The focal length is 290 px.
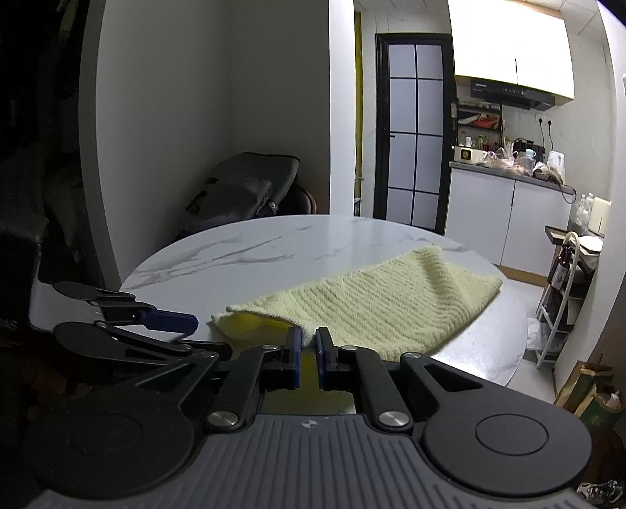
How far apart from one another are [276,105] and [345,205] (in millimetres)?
498

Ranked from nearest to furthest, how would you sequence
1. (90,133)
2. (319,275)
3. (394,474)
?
(394,474) < (319,275) < (90,133)

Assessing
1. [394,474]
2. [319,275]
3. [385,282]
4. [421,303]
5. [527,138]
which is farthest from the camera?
[527,138]

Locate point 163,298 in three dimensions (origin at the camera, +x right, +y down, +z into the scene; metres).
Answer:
(-0.180, 0.041, 0.321)

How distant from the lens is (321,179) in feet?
3.36

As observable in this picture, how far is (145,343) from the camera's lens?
0.16m

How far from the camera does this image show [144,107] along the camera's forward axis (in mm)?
755

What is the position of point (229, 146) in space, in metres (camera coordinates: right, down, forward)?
(-0.349, -0.513, 1.148)

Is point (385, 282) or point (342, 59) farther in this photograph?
point (342, 59)

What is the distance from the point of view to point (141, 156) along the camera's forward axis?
809 millimetres

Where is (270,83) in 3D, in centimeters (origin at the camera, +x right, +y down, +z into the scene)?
(-15.6, -70.7, 96.2)

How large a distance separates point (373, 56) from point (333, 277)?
8.909ft

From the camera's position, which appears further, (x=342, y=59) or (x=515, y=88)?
(x=515, y=88)

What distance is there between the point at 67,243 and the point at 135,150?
1.23 metres

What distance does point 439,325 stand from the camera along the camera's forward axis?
262 millimetres

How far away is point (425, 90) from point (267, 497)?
110.07 inches

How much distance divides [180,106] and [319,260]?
2.887 ft

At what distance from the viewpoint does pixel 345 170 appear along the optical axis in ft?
3.68

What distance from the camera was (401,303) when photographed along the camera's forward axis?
1.000 ft

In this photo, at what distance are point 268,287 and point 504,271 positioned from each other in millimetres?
2119

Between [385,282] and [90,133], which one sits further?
[90,133]

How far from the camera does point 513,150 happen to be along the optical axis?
1723 millimetres

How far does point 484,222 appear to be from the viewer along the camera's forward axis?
1.80 metres
